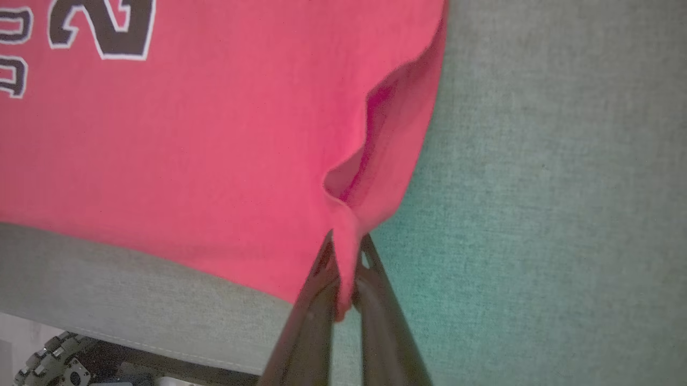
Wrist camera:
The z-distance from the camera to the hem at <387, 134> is 0.112 meters.
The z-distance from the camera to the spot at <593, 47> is 0.104 meters.
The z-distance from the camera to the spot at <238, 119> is 0.126 meters.
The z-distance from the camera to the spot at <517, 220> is 0.113 meters.
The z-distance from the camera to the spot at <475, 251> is 0.119 meters.
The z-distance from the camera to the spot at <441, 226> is 0.120 meters.
